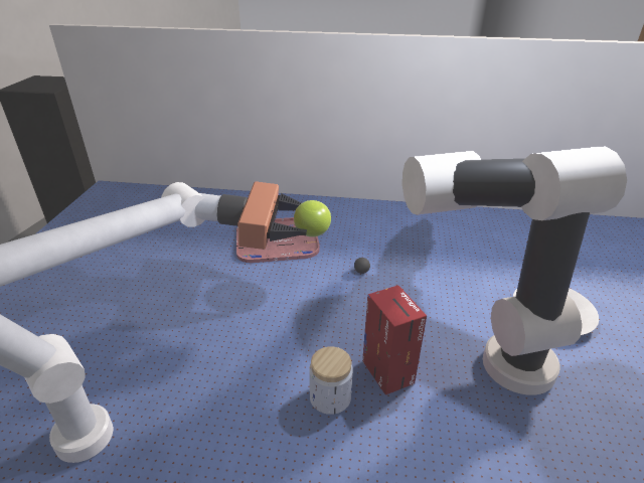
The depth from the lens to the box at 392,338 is 0.8 metres.
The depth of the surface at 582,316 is 1.0 metres.
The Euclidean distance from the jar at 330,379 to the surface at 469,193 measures 0.4 metres.
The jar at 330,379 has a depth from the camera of 0.8 metres.
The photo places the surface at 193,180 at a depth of 1.5 metres.
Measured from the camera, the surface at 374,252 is 1.2 metres away.
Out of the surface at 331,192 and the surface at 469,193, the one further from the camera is the surface at 331,192.
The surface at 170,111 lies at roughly 1.4 metres from the camera.
